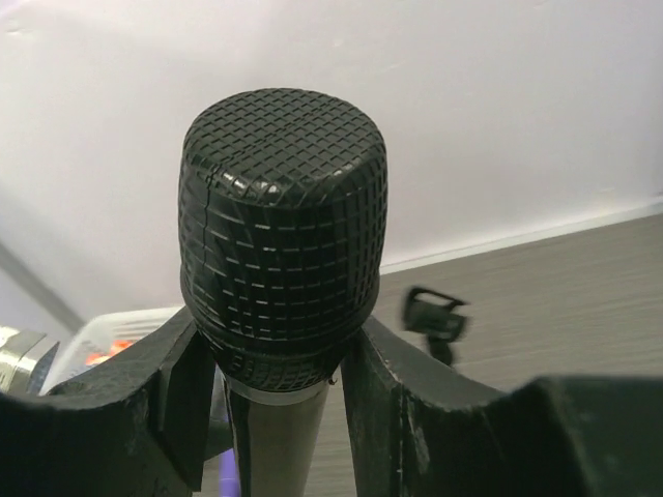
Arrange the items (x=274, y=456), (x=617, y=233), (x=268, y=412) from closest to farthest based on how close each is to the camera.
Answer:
(x=268, y=412)
(x=274, y=456)
(x=617, y=233)

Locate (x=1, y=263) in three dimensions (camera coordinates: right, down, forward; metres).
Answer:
(-0.661, 0.030, 0.830)

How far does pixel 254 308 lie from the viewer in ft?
0.26

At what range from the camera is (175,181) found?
28.71 inches

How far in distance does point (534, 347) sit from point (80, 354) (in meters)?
0.75

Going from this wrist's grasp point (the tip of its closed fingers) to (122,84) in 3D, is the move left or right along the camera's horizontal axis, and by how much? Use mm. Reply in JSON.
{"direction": "left", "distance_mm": 287}

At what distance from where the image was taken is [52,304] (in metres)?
0.92

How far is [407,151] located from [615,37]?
0.901 feet

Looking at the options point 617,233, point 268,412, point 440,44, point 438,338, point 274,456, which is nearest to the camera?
point 268,412

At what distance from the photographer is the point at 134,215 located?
0.78 m

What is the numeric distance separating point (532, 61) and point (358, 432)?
1.993ft

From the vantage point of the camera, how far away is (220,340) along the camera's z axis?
3.51 inches

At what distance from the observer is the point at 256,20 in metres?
0.57

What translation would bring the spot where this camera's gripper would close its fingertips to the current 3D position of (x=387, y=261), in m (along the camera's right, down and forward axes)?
(0.115, 0.003, 0.654)

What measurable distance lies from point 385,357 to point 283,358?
0.02 m

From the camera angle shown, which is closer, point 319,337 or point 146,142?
point 319,337

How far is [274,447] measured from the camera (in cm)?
12.6

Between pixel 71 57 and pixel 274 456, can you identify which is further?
pixel 71 57

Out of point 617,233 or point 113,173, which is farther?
point 113,173

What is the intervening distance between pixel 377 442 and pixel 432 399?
25 millimetres

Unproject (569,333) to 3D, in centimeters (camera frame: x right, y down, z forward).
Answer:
(29.6, 10.7, 58.8)

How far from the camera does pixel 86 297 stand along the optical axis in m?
0.93

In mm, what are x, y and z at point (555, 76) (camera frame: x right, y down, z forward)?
(284, -220, 601)

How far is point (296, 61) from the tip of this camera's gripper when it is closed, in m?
0.53

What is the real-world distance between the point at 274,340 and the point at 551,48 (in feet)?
2.06

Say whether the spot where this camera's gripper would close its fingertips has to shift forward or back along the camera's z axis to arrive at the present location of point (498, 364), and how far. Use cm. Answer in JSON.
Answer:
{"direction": "forward", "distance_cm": 44.1}

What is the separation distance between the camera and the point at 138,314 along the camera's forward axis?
0.79 meters
